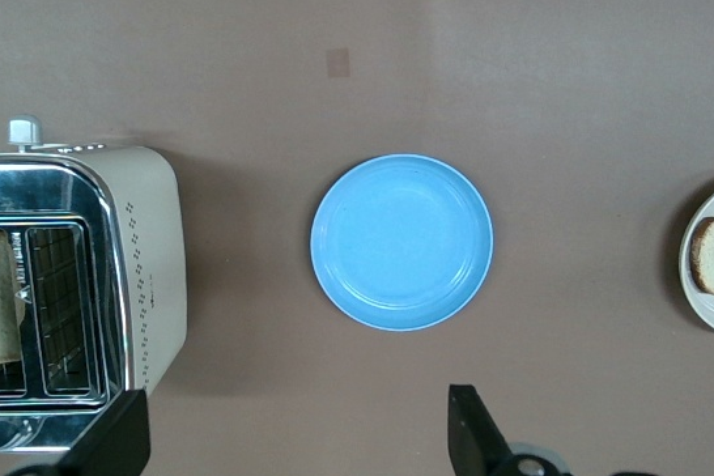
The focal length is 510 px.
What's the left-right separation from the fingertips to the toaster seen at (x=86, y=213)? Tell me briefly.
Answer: Should be 6.9 inches left.
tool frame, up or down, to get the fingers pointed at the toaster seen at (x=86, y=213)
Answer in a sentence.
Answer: The gripper should go up.
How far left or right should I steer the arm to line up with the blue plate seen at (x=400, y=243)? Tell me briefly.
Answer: Estimate: 3.3 inches right.
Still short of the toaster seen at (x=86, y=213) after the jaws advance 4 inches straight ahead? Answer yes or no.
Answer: yes
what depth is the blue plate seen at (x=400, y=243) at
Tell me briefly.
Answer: Close to 22.3 inches.
